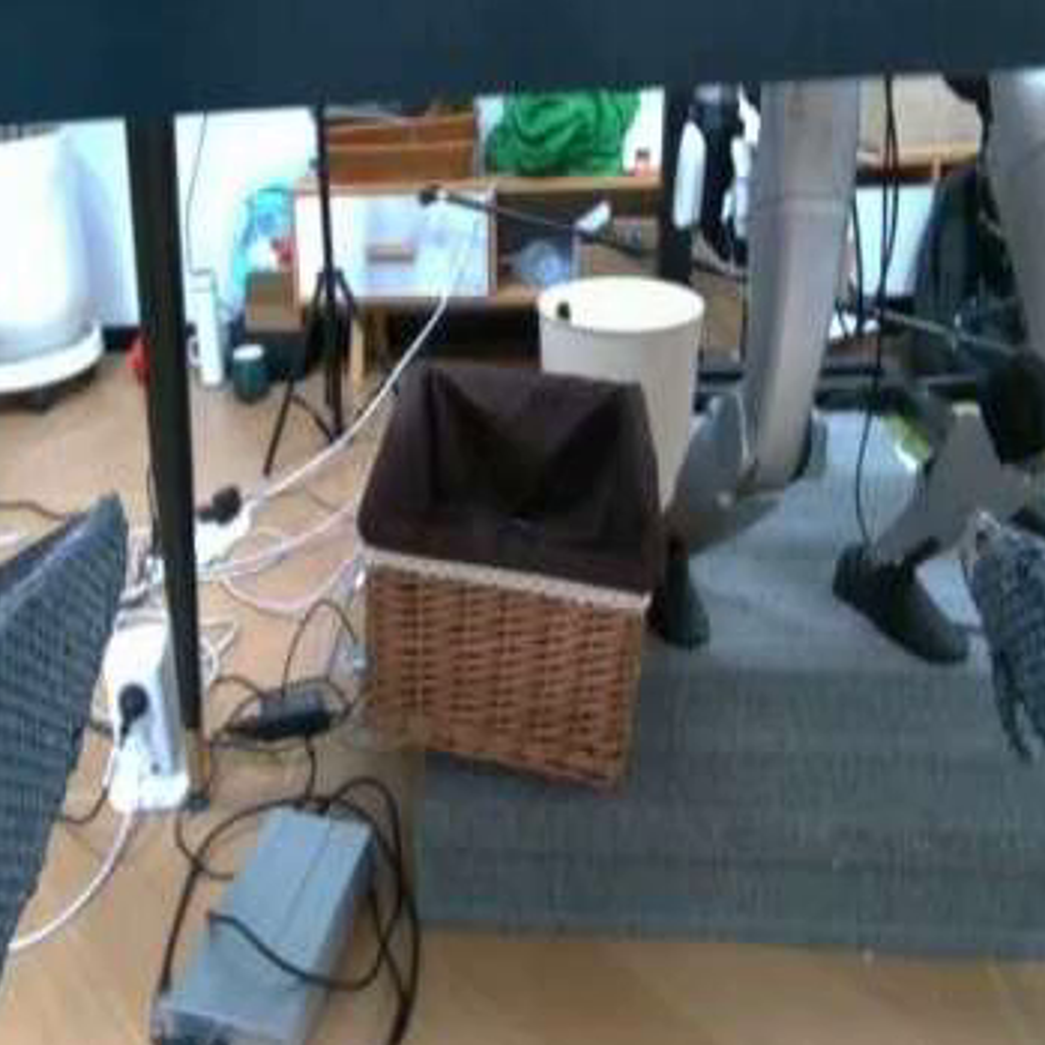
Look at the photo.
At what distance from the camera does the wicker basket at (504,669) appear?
Roughly 104.3 cm.
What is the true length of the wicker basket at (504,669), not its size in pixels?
Roughly 28.4 cm.
